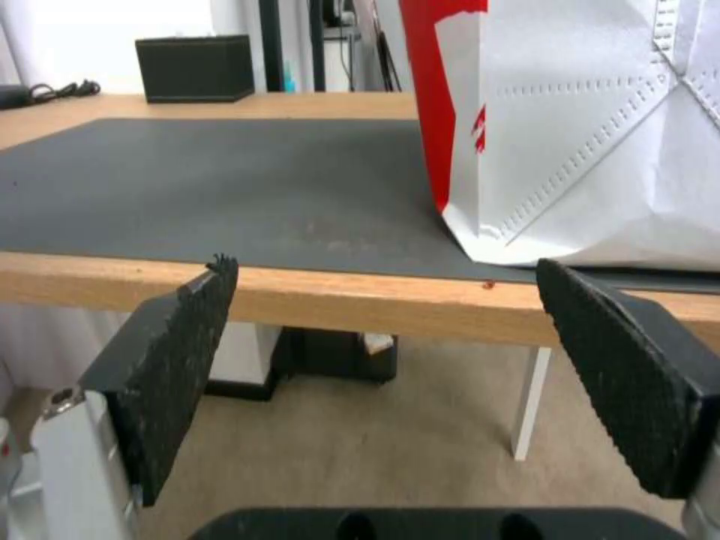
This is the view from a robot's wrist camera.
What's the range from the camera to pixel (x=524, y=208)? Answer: 10.2in.
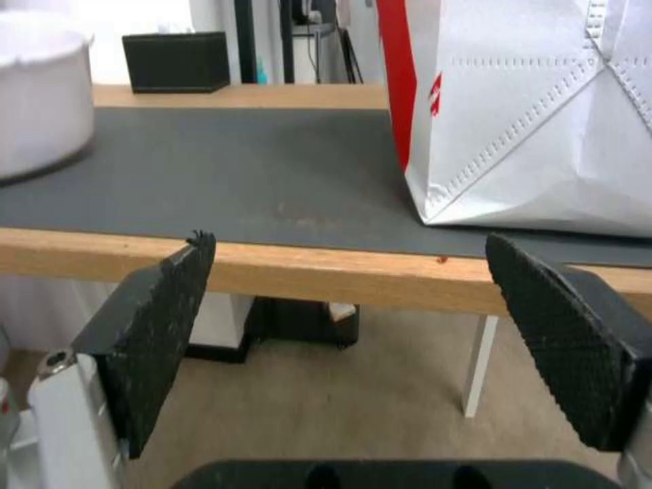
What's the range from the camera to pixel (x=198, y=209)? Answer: 13.0in.
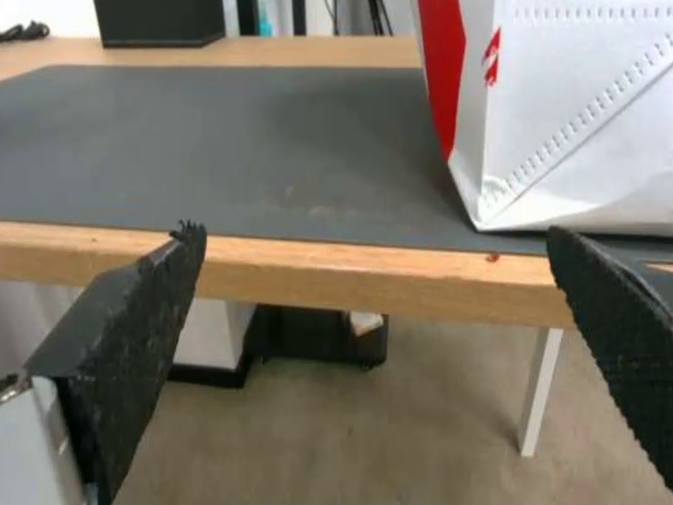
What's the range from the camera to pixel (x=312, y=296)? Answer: 10.0in.
